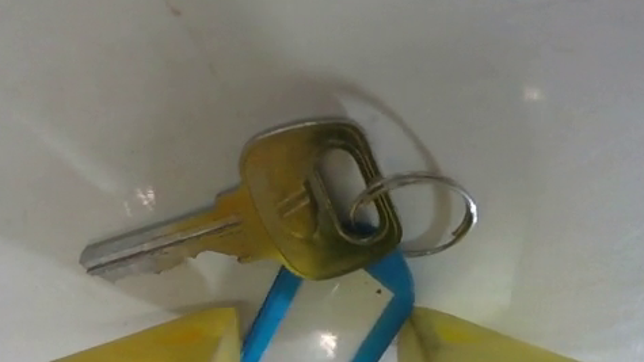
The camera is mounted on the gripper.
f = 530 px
In the wrist camera image, the vertical offset of the brass key at (303, 193) from the gripper's pointing line is 3.1 centimetres up.
The arm brings its fingertips to the blue tag at (323, 340) by translating the gripper 0.0 centimetres to the right, 0.0 centimetres down and 0.1 centimetres back.
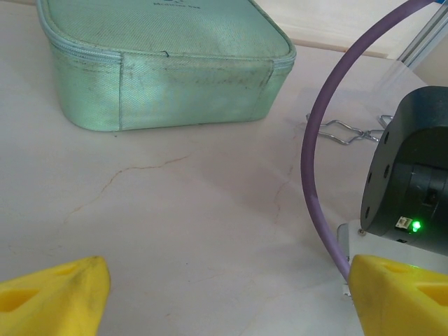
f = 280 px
In the wrist camera image, the vertical offset of the mint-green zipped fabric pouch from the gripper's pointing line is 5.0 centimetres up.
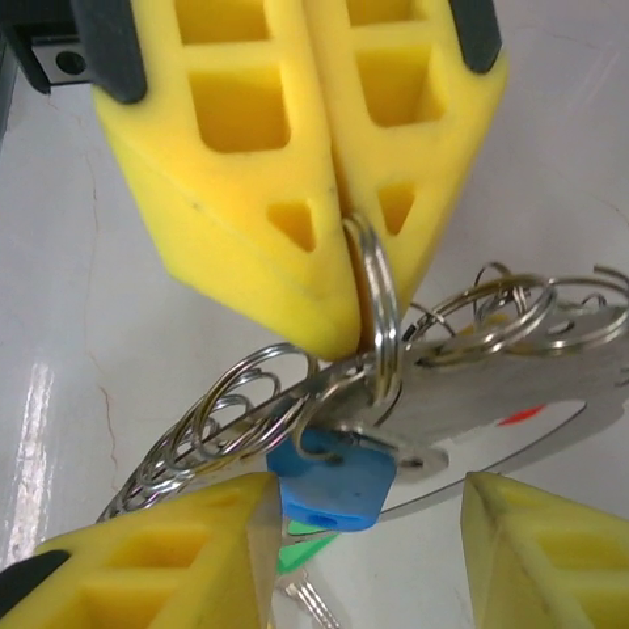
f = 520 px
In the wrist camera image, the vertical offset of the blue tag at (329, 481) from the gripper's pointing line is 0.3 centimetres up.
